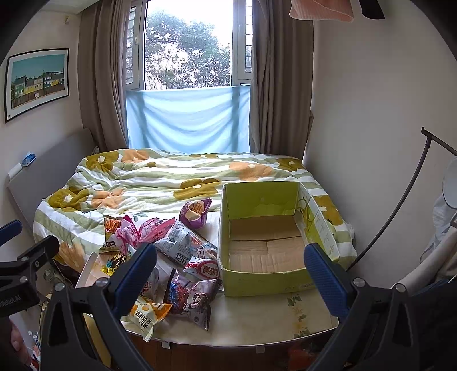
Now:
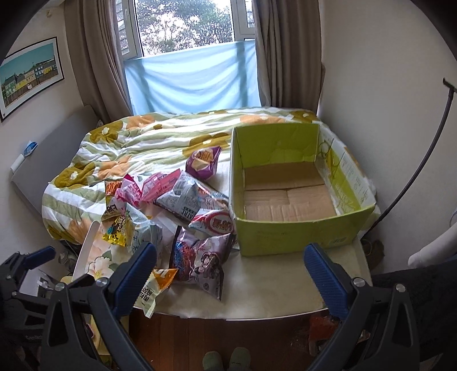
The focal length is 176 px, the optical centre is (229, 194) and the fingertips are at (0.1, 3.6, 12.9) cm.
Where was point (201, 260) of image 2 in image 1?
[193, 298]
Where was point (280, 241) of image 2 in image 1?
[257, 286]
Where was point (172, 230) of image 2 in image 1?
[167, 271]
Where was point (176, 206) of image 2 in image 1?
[170, 251]
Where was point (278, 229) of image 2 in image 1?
[256, 277]
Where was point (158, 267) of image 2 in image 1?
[155, 301]
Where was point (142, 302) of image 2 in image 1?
[141, 329]
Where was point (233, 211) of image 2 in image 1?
[220, 262]
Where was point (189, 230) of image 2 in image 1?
[182, 273]
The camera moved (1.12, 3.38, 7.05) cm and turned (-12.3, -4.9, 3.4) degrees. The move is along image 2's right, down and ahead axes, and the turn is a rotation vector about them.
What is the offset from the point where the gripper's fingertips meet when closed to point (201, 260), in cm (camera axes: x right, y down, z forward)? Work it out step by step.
In image 1: (193, 298)
Lens distortion: too large to triangulate
Depth by eye ≈ 26.2 cm
Right of the camera ≈ -4.4 cm
Down from the camera ≈ 10.5 cm
From the fingertips = (right, down, depth) − fingertips = (-4.4, 10.5, 26.2) − (0.1, 3.6, 12.9) = (-4.5, 6.9, 13.3) cm
If I closed now, would that point be between the fingertips? no
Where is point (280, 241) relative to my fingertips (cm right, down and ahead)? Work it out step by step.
In image 1: (257, 286)
Lens distortion: too large to triangulate
Depth by eye ≈ 26.6 cm
Right of the camera ≈ 8.2 cm
Down from the camera ≈ 7.5 cm
From the fingertips = (right, down, depth) − fingertips = (8.2, 7.5, 26.6) − (0.1, 3.6, 12.9) = (8.1, 3.9, 13.7) cm
If I closed now, would that point be between the fingertips? no
